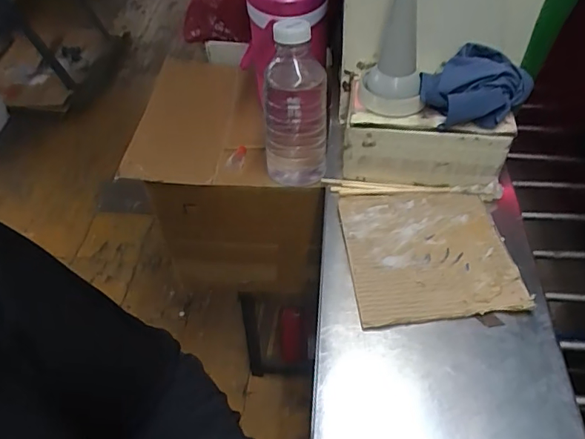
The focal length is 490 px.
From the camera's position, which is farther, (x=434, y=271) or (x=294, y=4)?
(x=294, y=4)

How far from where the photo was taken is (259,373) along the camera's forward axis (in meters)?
1.295

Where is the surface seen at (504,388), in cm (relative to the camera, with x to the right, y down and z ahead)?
(19.5, 15.5, 43.3)

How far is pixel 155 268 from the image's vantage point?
4.775 feet

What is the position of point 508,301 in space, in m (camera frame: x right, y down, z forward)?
(0.223, 0.085, 0.492)

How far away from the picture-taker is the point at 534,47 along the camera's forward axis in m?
0.635

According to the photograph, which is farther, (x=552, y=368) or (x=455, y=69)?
(x=455, y=69)

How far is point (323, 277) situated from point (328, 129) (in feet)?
0.937

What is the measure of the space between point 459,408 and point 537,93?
0.547 m

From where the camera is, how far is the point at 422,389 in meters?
0.437

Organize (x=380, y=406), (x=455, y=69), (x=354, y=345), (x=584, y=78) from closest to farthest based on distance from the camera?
(x=380, y=406) < (x=354, y=345) < (x=455, y=69) < (x=584, y=78)

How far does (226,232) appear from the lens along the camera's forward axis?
857 millimetres

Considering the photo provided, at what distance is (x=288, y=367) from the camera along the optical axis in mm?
1279

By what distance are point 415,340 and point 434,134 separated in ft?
0.795

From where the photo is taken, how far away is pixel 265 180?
774 mm

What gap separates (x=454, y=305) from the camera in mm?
493

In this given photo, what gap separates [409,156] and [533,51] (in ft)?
0.741

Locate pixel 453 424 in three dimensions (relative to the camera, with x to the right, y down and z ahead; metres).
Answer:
(0.141, 0.180, 0.412)

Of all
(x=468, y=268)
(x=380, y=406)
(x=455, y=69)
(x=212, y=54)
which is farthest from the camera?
(x=212, y=54)

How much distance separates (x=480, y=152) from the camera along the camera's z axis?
0.577m

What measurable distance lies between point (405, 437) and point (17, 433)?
317mm

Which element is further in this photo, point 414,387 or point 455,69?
point 455,69

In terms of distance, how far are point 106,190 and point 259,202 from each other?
1259mm
